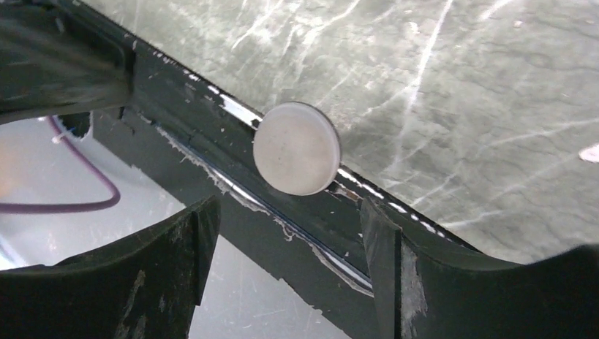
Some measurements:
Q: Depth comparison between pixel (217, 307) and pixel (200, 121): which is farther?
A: As for pixel (217, 307) and pixel (200, 121), the farther away is pixel (217, 307).
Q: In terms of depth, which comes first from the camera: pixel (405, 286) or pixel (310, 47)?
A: From the camera's viewpoint, the closer of pixel (405, 286) and pixel (310, 47) is pixel (405, 286).
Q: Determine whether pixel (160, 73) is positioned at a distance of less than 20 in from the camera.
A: yes
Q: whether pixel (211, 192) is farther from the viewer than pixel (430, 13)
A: yes
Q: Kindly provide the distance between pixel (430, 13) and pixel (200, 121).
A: Taking depth into account, pixel (430, 13) and pixel (200, 121) are 7.2 in apart.
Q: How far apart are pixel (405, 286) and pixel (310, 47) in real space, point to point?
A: Pixel (405, 286) and pixel (310, 47) sit about 6.1 in from each other.
